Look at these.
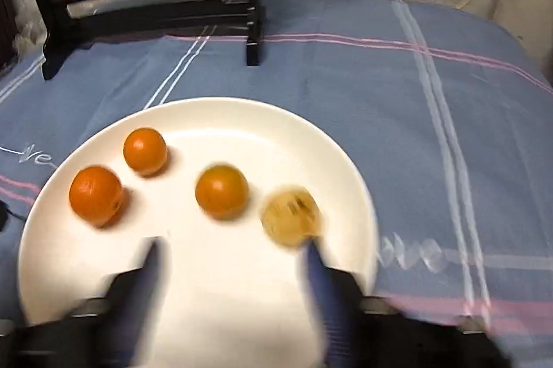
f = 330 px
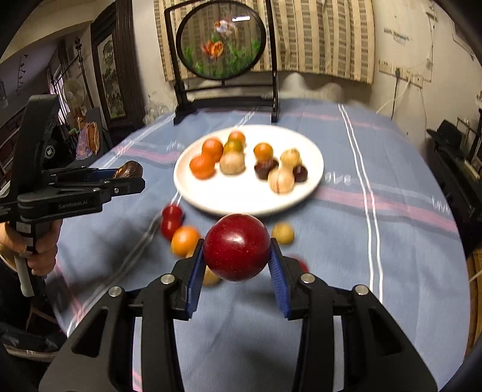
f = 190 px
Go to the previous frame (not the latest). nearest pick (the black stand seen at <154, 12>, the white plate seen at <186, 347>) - the white plate
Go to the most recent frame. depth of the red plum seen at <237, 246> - 4 in
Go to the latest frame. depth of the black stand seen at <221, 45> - 17 in
